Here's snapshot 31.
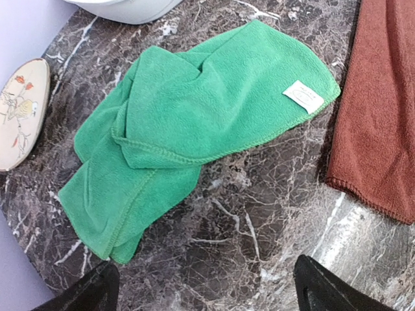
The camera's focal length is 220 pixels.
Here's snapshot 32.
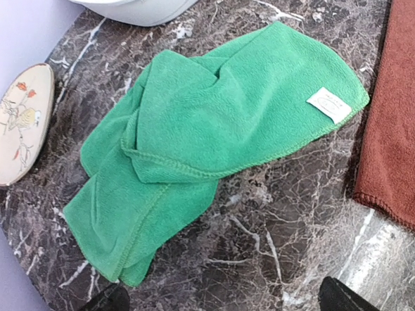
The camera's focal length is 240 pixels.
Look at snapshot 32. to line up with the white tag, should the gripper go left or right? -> right
